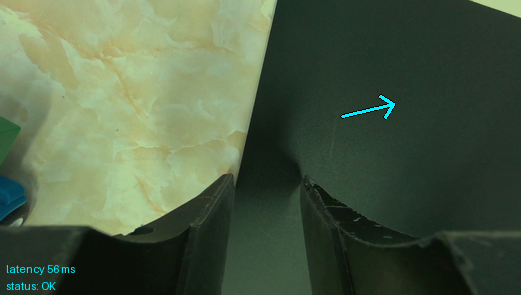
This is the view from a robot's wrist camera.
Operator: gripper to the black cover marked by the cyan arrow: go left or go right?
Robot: right
